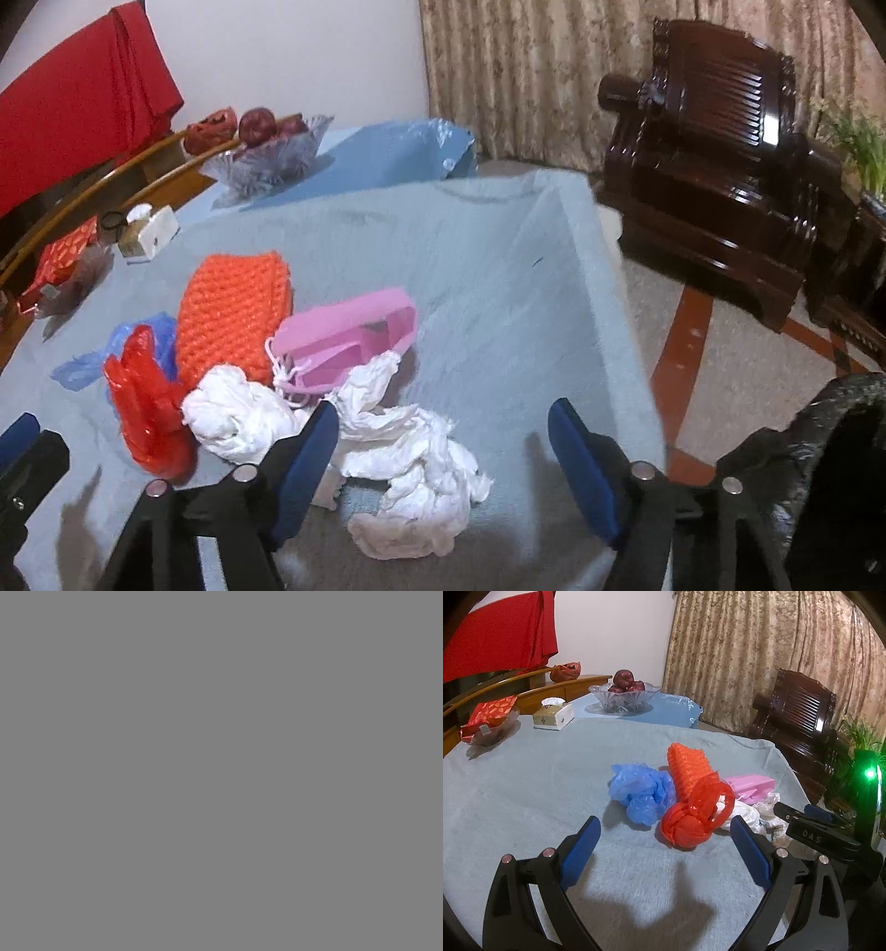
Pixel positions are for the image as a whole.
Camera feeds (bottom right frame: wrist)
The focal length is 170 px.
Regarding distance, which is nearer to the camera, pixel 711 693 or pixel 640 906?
pixel 640 906

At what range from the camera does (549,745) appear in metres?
0.33

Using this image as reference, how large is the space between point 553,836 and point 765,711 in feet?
4.42

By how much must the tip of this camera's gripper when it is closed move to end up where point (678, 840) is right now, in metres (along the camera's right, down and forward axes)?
(0.013, 0.035, 0.035)

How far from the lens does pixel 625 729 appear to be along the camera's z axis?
1.313 ft

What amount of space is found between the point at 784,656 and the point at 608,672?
1.93 meters

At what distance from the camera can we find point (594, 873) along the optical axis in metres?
0.14

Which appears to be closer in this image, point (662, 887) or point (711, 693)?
point (662, 887)

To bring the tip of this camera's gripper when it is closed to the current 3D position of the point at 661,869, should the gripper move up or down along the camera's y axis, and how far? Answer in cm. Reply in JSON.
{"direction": "down", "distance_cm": 6.4}

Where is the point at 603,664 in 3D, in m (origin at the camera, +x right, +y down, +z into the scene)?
(-0.645, -1.122, 1.419)

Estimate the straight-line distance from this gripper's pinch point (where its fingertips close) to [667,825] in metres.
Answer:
0.05

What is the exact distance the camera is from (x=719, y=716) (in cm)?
203.4

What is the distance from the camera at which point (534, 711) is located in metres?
0.82

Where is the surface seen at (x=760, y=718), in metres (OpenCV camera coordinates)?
(0.717, -0.406, 1.100)

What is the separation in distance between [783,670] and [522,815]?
80.35 inches

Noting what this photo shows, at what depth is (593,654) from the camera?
1.26 meters

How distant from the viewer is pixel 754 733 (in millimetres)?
1106

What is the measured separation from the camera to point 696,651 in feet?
5.87

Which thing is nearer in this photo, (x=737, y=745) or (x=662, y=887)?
(x=662, y=887)

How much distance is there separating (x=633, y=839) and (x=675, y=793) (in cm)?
7.7

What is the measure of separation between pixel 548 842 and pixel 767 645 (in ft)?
7.31

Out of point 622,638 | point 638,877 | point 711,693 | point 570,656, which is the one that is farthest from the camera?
point 711,693

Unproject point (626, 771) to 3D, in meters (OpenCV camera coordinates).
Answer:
(-0.045, -0.001, 0.194)

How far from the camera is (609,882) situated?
134 mm

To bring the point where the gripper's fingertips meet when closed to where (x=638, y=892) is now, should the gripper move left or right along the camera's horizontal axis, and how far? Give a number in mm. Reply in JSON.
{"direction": "left", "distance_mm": 25}

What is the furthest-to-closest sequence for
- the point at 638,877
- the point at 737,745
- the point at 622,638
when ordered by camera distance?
the point at 622,638 > the point at 737,745 > the point at 638,877

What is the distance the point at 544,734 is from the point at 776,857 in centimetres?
51.4
